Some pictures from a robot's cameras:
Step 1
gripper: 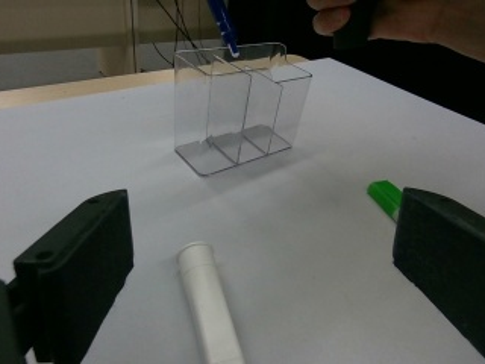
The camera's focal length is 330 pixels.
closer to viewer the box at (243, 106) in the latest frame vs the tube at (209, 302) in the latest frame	the tube
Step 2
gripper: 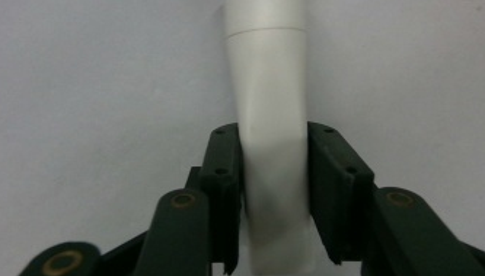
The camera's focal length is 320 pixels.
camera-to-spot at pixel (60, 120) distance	113mm
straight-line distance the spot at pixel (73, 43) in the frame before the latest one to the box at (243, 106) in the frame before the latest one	1639mm
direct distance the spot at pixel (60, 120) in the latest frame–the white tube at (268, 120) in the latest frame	79mm
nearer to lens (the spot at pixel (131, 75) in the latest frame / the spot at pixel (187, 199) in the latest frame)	the spot at pixel (187, 199) in the latest frame
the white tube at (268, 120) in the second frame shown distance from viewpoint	80mm
